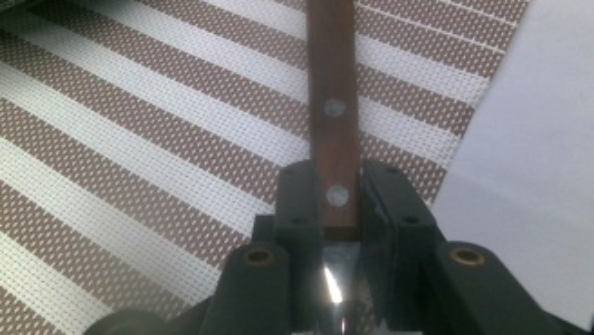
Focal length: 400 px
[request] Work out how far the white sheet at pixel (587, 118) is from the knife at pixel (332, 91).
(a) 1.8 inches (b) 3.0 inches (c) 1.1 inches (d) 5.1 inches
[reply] b
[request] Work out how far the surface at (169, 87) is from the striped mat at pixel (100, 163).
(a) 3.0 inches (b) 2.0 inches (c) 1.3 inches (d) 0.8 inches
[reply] c
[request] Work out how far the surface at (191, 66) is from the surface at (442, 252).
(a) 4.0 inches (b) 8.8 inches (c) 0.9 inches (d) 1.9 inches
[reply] a
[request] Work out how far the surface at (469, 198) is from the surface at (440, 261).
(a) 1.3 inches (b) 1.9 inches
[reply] b
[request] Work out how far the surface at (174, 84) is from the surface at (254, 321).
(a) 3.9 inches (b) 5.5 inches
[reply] a
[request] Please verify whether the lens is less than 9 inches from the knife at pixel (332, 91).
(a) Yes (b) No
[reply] a
